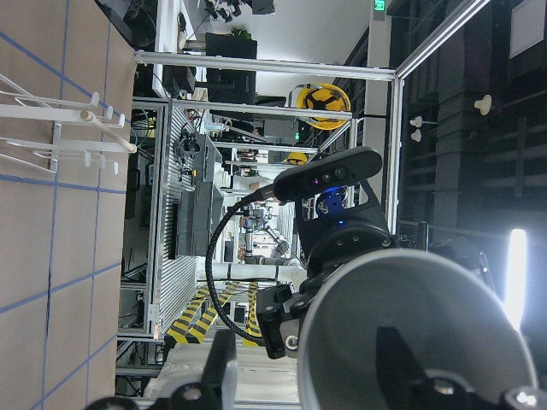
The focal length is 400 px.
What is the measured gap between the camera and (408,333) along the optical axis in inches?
7.92

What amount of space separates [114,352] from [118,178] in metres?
0.57

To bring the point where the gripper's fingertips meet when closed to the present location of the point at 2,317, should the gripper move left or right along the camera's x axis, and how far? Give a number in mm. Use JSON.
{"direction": "left", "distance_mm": 506}

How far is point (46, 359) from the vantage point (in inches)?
34.37

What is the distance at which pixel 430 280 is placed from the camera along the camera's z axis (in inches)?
7.39

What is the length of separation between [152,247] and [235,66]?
38.03 inches

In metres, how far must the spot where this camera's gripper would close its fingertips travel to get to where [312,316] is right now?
0.02

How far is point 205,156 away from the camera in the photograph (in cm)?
247.8

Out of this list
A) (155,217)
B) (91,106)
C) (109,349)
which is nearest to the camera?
(91,106)

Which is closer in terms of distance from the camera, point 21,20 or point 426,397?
point 426,397

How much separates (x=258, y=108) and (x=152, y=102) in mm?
508

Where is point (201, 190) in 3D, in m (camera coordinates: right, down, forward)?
(-0.391, -0.087, 2.076)

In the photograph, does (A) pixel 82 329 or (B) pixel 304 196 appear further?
(A) pixel 82 329

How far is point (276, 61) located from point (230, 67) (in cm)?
15.8

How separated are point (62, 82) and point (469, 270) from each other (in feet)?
3.05

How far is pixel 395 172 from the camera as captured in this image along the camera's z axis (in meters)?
1.34

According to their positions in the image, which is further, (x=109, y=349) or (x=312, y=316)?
(x=109, y=349)

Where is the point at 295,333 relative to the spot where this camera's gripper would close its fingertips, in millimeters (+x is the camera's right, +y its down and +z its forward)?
(-2, 8, 44)

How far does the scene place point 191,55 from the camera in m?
1.32

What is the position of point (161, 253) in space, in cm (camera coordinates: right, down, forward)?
(-54.8, 22.5, 190.7)

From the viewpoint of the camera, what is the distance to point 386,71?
4.412ft

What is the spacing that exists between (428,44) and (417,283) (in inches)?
41.69

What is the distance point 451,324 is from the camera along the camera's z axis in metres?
0.18

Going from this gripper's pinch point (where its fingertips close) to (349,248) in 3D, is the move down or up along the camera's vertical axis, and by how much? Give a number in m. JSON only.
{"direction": "up", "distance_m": 0.028}

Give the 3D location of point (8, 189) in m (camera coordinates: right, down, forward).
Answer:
(-0.479, -0.031, 0.707)

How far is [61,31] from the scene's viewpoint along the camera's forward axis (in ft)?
2.81

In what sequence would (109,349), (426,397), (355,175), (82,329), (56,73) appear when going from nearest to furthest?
(426,397) → (355,175) → (56,73) → (82,329) → (109,349)
